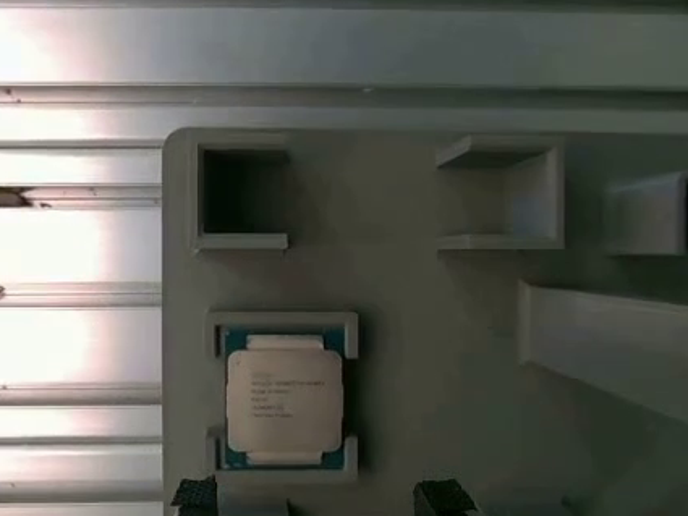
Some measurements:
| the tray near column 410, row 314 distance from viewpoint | 0.26 m |
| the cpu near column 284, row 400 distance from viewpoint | 0.24 m |
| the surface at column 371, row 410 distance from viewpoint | 0.26 m |
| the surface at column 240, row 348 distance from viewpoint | 0.24 m |
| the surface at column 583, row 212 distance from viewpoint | 0.26 m |
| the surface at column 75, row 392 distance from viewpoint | 0.25 m |
